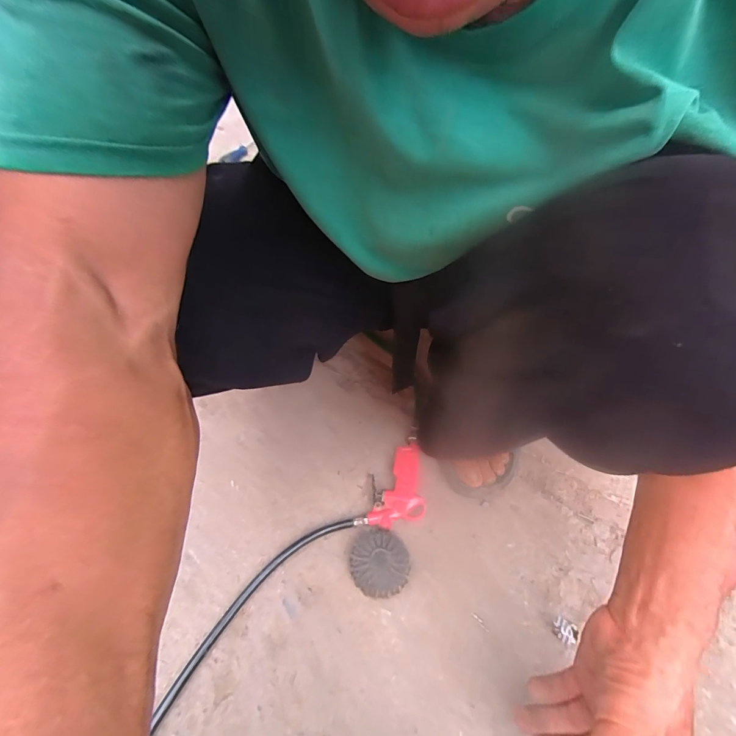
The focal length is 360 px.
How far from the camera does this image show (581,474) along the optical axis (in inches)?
20.31

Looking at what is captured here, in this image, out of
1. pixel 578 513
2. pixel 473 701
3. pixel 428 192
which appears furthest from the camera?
pixel 578 513

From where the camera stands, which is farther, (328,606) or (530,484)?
(530,484)

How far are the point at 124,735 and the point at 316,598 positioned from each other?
0.371 m

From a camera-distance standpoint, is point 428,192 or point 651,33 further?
point 428,192

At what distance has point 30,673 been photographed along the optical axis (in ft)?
0.309

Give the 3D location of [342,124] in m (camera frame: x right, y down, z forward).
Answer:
(-0.014, -0.136, 0.199)

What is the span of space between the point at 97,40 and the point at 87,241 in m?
0.079

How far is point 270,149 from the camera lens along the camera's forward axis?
22.4 cm

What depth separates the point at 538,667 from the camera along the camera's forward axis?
1.280 feet

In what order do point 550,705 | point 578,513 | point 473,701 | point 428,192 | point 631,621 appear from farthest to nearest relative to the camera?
point 578,513 → point 473,701 → point 550,705 → point 631,621 → point 428,192

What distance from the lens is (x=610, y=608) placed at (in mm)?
286

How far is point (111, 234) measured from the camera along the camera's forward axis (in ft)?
0.512

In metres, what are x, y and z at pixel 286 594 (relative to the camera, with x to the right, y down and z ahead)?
(-0.099, 0.275, 0.431)

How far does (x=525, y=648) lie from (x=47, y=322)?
52.1cm

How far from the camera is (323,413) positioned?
604 millimetres

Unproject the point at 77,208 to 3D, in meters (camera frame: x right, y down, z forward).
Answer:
(-0.120, -0.066, 0.147)

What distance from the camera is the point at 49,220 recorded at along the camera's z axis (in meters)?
0.145

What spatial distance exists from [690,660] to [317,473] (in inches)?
16.52

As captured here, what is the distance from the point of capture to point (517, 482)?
0.518 meters

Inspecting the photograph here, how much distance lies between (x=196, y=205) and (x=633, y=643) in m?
0.411

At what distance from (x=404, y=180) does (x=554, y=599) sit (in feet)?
1.615

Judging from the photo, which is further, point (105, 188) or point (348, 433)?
point (348, 433)
